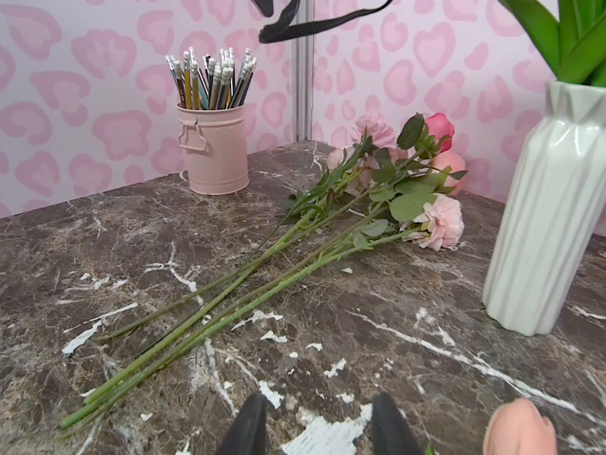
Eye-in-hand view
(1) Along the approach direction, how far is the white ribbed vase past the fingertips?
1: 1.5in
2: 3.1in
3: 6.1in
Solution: 3
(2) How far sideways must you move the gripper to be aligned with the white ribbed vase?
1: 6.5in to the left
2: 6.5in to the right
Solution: 2
